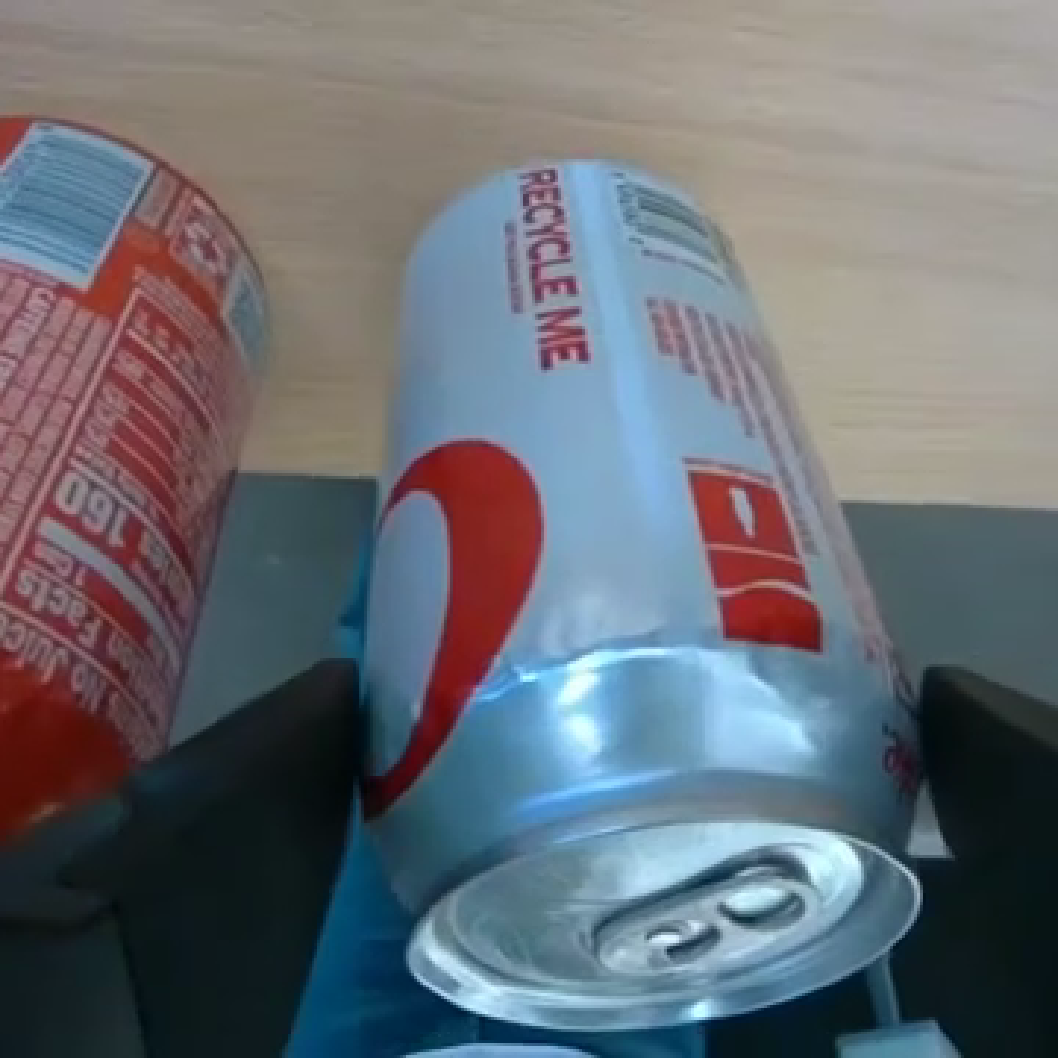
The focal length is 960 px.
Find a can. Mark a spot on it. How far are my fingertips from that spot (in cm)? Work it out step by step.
Where the fingertips would meet: pixel (643, 704), depth ~ 11.0 cm
Can: pixel (642, 789), depth ~ 8.6 cm
Forward = object depth - fingertip depth = 8.6 - 11.0 = -2.4 cm
Right of the fingertips ~ -0.2 cm
Down from the fingertips ~ 0.4 cm
Total distance = sqrt(forward**2 + right**2 + down**2) = sqrt((-2.4)**2 + (-0.2)**2 + 0.4**2) = 2.4 cm
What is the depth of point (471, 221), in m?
0.144
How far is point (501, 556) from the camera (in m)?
0.100
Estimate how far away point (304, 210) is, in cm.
16.9
